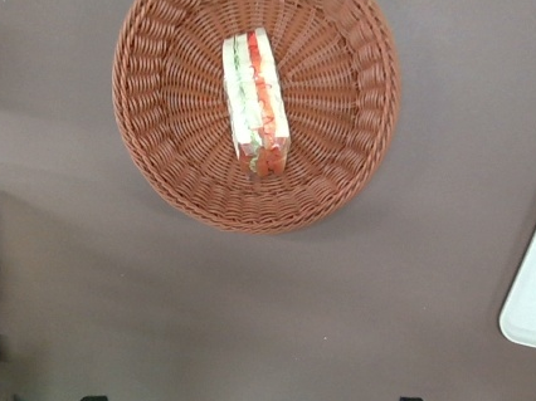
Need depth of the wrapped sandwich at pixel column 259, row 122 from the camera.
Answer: 44.0 cm.
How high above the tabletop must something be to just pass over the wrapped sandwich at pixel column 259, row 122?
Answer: 13.3 cm.
